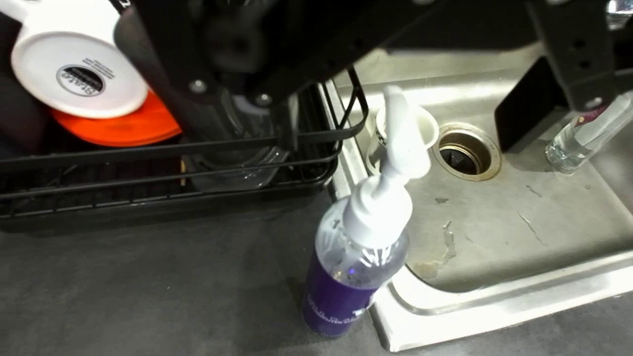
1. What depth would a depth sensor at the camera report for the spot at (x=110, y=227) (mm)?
~347mm
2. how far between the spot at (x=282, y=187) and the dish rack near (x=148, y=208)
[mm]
~128mm
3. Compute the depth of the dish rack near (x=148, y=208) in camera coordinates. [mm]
~346mm
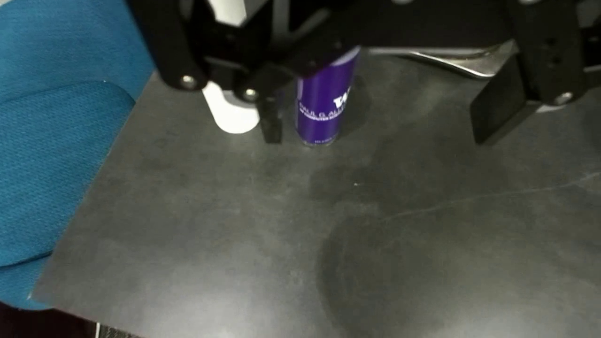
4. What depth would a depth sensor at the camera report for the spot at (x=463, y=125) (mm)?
~263mm
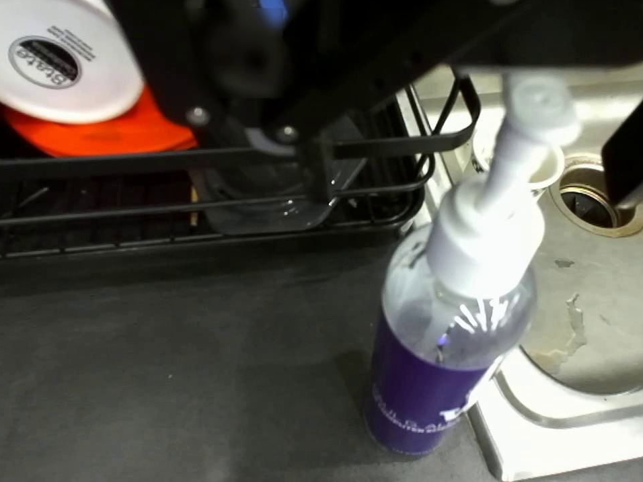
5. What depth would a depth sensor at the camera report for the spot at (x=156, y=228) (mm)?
~355mm
